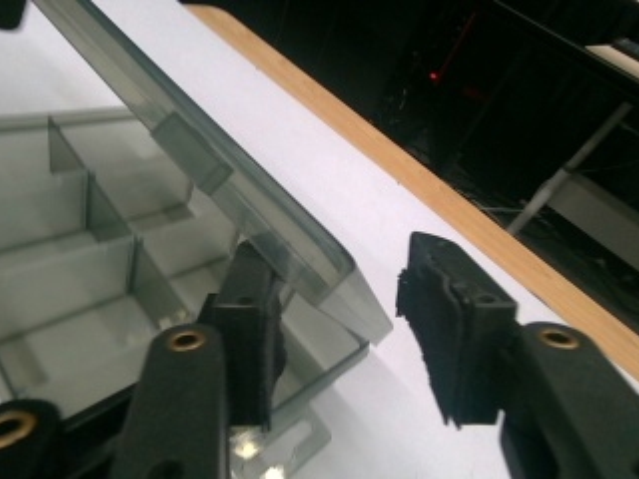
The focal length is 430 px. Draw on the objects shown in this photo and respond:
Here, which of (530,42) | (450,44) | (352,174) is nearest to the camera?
(352,174)

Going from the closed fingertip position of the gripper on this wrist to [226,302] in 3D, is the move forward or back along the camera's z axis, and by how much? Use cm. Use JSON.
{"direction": "back", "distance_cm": 3.8}

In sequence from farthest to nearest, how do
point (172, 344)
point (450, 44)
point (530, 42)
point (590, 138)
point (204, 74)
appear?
point (450, 44)
point (590, 138)
point (530, 42)
point (204, 74)
point (172, 344)

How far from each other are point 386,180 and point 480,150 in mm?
1629

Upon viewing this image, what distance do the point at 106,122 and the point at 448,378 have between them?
244 millimetres

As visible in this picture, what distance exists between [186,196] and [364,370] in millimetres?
149

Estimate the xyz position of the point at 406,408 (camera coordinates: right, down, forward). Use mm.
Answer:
(46, 89, 230)

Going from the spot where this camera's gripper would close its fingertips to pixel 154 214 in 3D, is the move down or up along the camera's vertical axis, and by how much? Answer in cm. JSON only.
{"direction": "up", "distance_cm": 2.4}

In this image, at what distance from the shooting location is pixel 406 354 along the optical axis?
0.257 metres

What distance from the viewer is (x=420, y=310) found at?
9.2 cm

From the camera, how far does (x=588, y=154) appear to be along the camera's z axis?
136.0cm

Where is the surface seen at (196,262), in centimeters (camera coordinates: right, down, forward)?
(-6.8, 1.3, 23.6)

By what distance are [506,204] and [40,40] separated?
1.856 metres

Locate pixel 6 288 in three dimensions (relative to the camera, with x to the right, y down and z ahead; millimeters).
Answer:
(-117, 18, 157)

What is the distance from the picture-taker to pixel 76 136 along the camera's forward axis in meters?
0.240

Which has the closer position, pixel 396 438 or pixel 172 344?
pixel 172 344

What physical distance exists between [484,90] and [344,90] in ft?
2.200

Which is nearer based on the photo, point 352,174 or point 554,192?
point 352,174

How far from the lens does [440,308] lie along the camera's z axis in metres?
0.083

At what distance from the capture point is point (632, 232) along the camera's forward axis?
1402mm

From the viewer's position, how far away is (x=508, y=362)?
7.2cm

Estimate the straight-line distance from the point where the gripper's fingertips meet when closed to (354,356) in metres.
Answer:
0.084

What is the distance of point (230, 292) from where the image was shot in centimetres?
7.9

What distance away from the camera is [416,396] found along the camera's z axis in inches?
9.36

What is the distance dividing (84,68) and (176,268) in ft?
0.741

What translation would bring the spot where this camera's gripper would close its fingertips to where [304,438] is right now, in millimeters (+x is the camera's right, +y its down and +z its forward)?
(-11, 66, 50)
